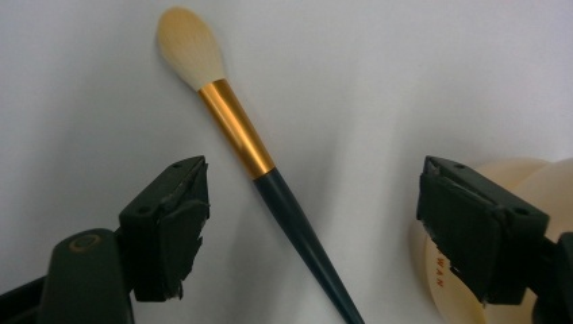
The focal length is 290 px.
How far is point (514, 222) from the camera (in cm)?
6.4
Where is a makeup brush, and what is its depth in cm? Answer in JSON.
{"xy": [188, 43], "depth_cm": 12.3}
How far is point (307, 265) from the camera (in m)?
0.142
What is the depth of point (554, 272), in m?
0.061
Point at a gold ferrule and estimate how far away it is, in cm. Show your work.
Location: (218, 96)
Edges: (210, 83), (265, 173)
Size in the image = sqrt((265 - 210)^2 + (173 - 83)^2) = 105 px
Real size ≈ 4.6 cm
Depth = focal length * real size / size in the image = 290 * 4.6 / 105 = 12.7 cm
